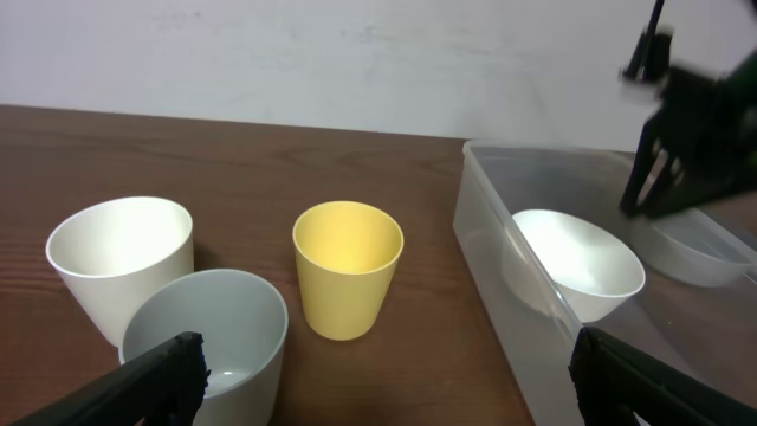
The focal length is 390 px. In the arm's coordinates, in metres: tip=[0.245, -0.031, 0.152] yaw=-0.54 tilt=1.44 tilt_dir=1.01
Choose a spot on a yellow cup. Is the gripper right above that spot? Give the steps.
Yellow cup: at (348, 237)
Where the gripper would land: below the image
Offset right in the image ≈ -0.009 m
Offset up in the image ≈ 0.180 m
Image right, in the arm's axes = (cos(yaw), sin(yaw)) = (cos(-0.54), sin(-0.54)) = (0.858, -0.514)
Image up, in the arm's axes = (-sin(yaw), cos(yaw)) = (0.514, 0.858)
Move = offset right · image right + offset up · image up = -0.009 · (0.858, -0.514) + 0.180 · (0.514, 0.858) = (0.085, 0.159) m
Goal = tip + move = (0.245, -0.031) + (0.085, 0.159) = (0.330, 0.128) m
Length of the move = √(0.085² + 0.159²) = 0.180 m
Lined up (within 0.02 m)? 0.180 ≥ 0.02, so no
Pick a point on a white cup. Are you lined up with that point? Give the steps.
White cup: at (120, 246)
Where the gripper would land: below the image
Offset right in the image ≈ -0.166 m
Offset up in the image ≈ 0.147 m
Image right, in the arm's axes = (cos(yaw), sin(yaw)) = (cos(-0.54), sin(-0.54)) = (0.858, -0.514)
Image up, in the arm's axes = (-sin(yaw), cos(yaw)) = (0.514, 0.858)
Move = offset right · image right + offset up · image up = -0.166 · (0.858, -0.514) + 0.147 · (0.514, 0.858) = (-0.067, 0.211) m
Goal = tip + move = (0.245, -0.031) + (-0.067, 0.211) = (0.178, 0.180) m
Length of the move = √((-0.067)² + 0.211²) = 0.221 m
Lined up (within 0.02 m)? 0.221 ≥ 0.02, so no
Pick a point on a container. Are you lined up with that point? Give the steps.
Container: at (690, 323)
Where the gripper would land: below the image
Offset right in the image ≈ 0.318 m
Offset up in the image ≈ 0.179 m
Image right, in the arm's axes = (cos(yaw), sin(yaw)) = (cos(-0.54), sin(-0.54)) = (0.858, -0.514)
Image up, in the arm's axes = (-sin(yaw), cos(yaw)) = (0.514, 0.858)
Move = offset right · image right + offset up · image up = 0.318 · (0.858, -0.514) + 0.179 · (0.514, 0.858) = (0.365, -0.010) m
Goal = tip + move = (0.245, -0.031) + (0.365, -0.010) = (0.610, -0.041) m
Length of the move = √(0.365² + (-0.010)²) = 0.365 m
Lined up (within 0.02 m)? 0.365 ≥ 0.02, so no
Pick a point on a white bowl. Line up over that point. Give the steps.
White bowl: at (593, 265)
Where the gripper would land: below the image
Offset right in the image ≈ 0.224 m
Offset up in the image ≈ 0.214 m
Image right, in the arm's axes = (cos(yaw), sin(yaw)) = (cos(-0.54), sin(-0.54)) = (0.858, -0.514)
Image up, in the arm's axes = (-sin(yaw), cos(yaw)) = (0.514, 0.858)
Move = offset right · image right + offset up · image up = 0.224 · (0.858, -0.514) + 0.214 · (0.514, 0.858) = (0.302, 0.068) m
Goal = tip + move = (0.245, -0.031) + (0.302, 0.068) = (0.547, 0.037) m
Length of the move = √(0.302² + 0.068²) = 0.310 m
Lined up to begin with (within 0.02 m)? 0.310 ≥ 0.02, so no
